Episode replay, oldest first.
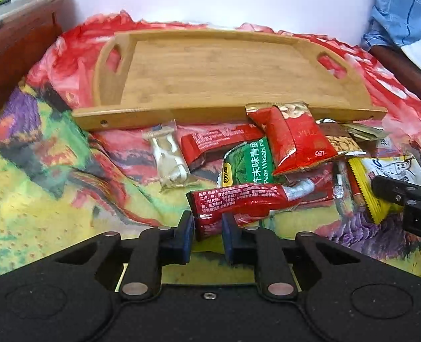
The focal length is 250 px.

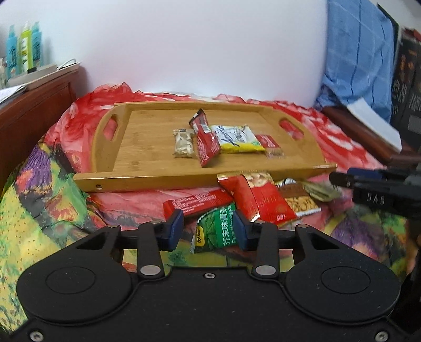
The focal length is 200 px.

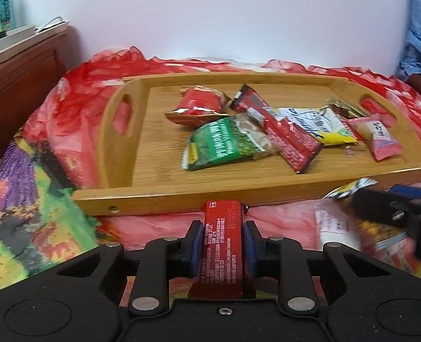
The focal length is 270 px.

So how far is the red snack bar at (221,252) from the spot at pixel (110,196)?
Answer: 10.7 cm
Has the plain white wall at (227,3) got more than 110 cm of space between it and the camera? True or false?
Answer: false
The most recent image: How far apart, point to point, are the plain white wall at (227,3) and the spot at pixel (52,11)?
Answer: 45.7 cm
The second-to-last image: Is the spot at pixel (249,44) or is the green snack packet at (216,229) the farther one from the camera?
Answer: the spot at pixel (249,44)
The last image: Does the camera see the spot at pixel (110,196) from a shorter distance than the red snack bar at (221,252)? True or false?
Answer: false
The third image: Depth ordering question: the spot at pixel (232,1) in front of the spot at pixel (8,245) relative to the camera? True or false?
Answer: false
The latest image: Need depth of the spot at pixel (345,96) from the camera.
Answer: 37.0 cm
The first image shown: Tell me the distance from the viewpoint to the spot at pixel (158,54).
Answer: 34.2 cm
